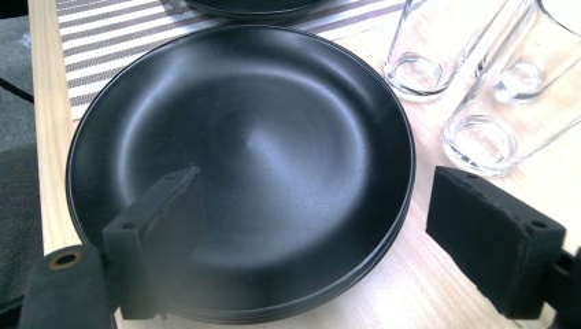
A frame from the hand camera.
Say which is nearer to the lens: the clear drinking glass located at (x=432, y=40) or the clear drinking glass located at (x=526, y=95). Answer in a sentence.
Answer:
Between the clear drinking glass located at (x=432, y=40) and the clear drinking glass located at (x=526, y=95), the one closer to the camera is the clear drinking glass located at (x=526, y=95).
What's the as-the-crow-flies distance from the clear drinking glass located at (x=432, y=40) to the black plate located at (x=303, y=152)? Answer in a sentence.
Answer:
distance from the clear drinking glass located at (x=432, y=40) to the black plate located at (x=303, y=152) is roughly 11.7 cm
